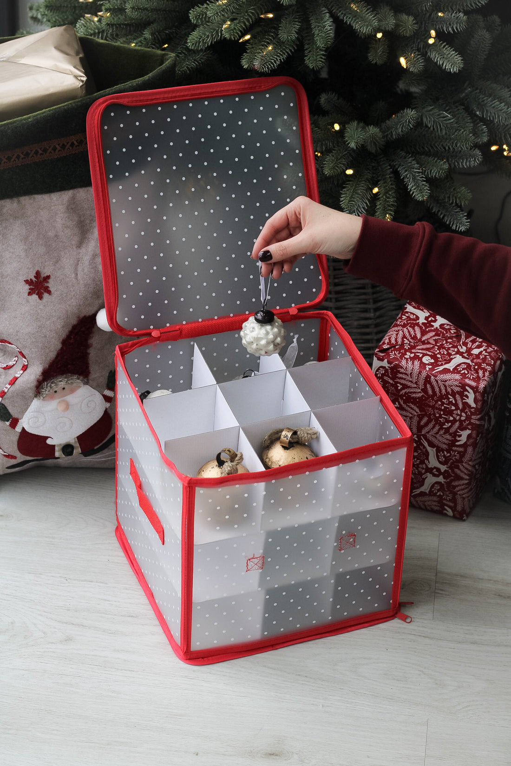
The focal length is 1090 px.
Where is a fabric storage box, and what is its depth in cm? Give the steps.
Location: (202, 363)
Endpoints: (179, 92), (290, 639)
Span in the image = √((290 - 179)² + (639 - 92)²) = 558 px
Real span ≈ 76.0 cm
Distance from the camera = focal length × real span / span in the image = 1090 × 76.0 / 558 = 148.5 cm
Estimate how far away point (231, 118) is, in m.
1.518
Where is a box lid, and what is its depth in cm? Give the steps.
Location: (198, 199)
Endpoints: (154, 330), (237, 82)
Span in the image = √((237 - 154)² + (330 - 82)²) = 262 px
Real span ≈ 36.7 cm
Distance from the camera = focal length × real span / span in the image = 1090 × 36.7 / 262 = 152.7 cm
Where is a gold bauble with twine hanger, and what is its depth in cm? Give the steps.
Location: (287, 446)
Endpoints: (262, 455), (317, 434)
Span in the image = √((317 - 262)² + (455 - 434)²) = 59 px
Real span ≈ 7.6 cm
Distance from the camera = focal length × real span / span in the image = 1090 × 7.6 / 59 = 140.4 cm
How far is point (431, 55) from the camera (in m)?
1.532
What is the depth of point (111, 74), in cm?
167.5
